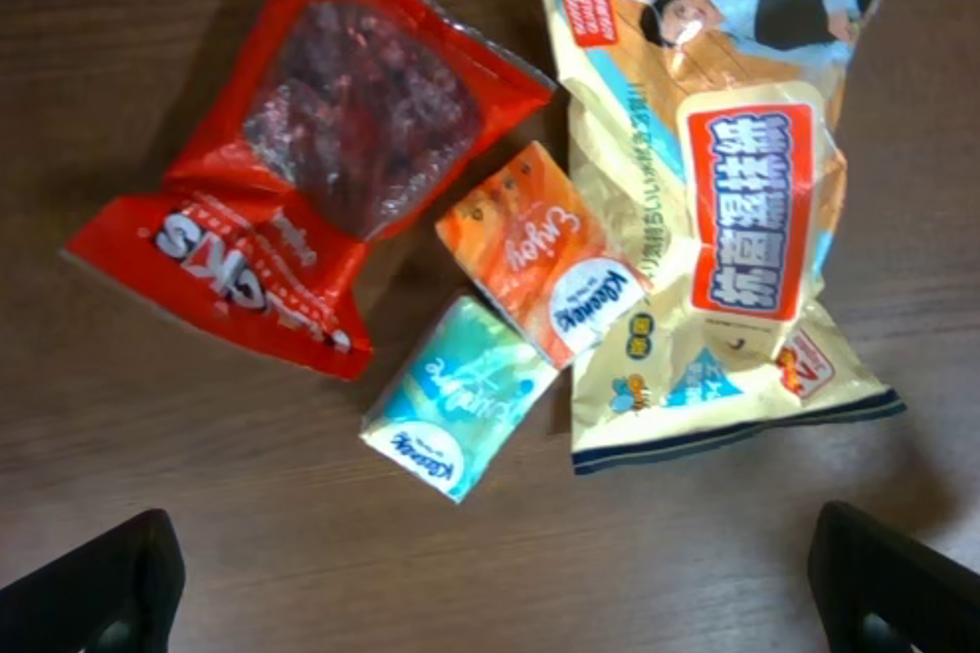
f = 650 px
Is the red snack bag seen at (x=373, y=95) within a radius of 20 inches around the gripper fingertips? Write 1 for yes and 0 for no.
1

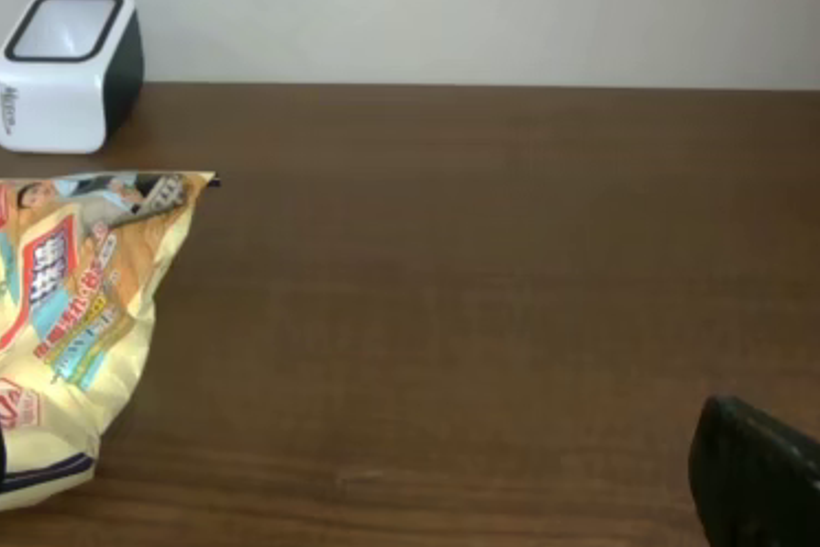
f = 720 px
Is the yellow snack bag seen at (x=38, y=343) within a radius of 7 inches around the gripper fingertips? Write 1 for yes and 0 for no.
0

